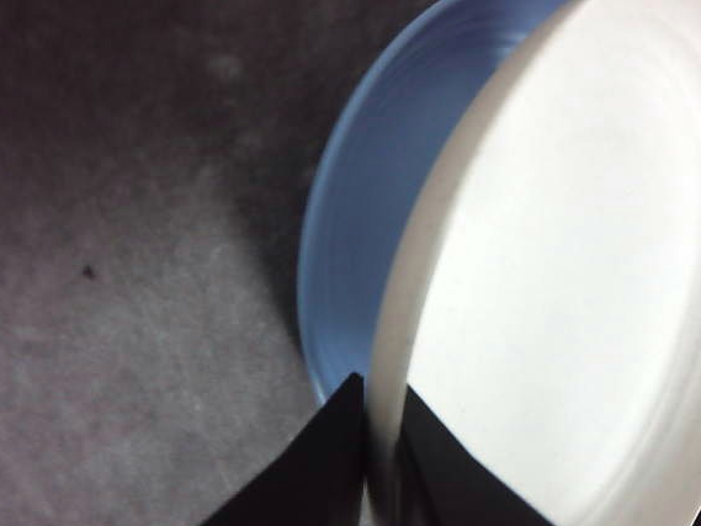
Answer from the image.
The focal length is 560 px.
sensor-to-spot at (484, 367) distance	14.2 centimetres
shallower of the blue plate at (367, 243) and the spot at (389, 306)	the spot at (389, 306)
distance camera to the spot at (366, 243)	19.4 centimetres
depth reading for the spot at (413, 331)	8.7 centimetres
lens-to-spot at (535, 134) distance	12.6 centimetres
